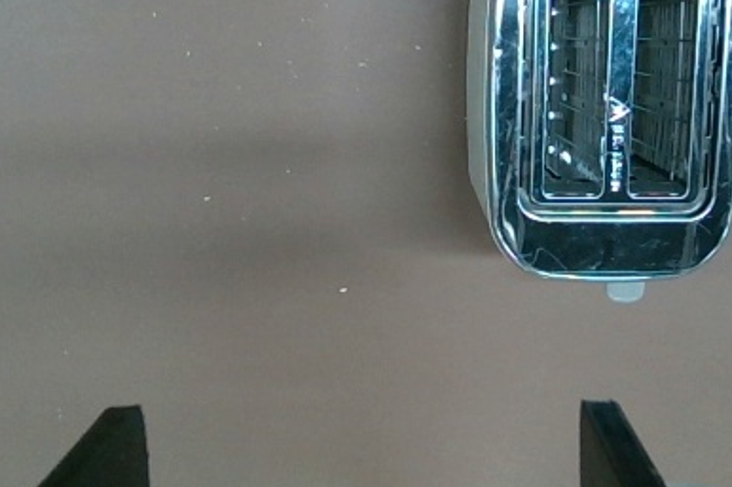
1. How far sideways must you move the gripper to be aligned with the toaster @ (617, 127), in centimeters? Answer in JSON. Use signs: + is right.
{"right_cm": 13.7}
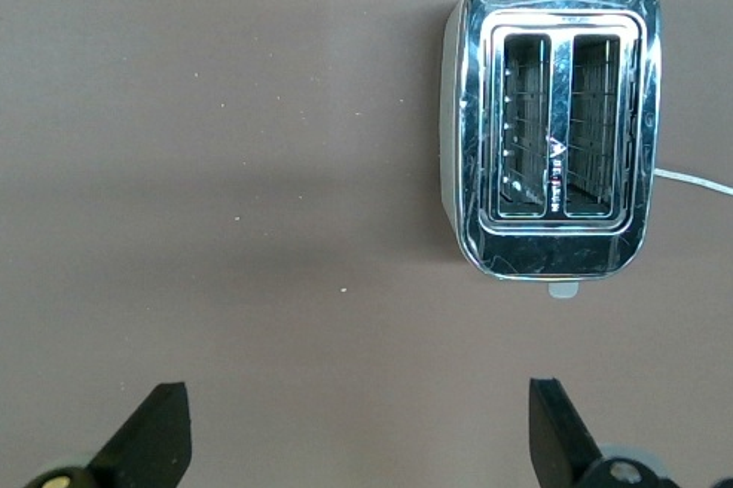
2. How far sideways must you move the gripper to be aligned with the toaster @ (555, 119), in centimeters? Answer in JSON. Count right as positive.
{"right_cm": 13.3}
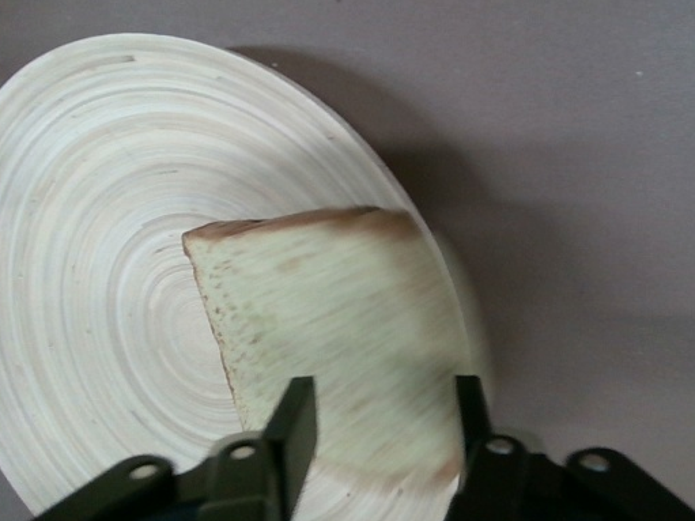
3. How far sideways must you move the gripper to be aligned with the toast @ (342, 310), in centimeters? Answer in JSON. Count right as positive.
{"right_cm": -1.5}
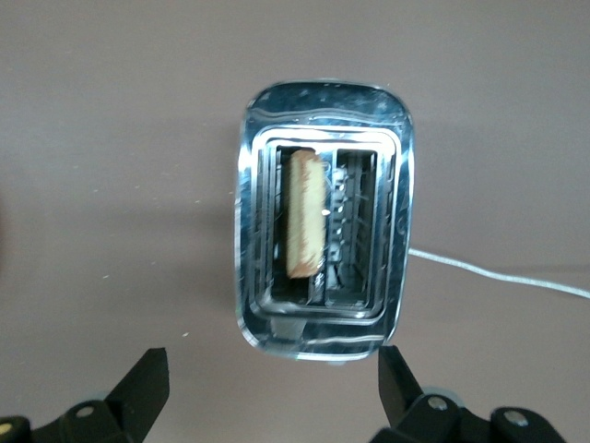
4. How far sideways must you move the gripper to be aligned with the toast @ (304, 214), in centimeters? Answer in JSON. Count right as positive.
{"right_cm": 1.8}
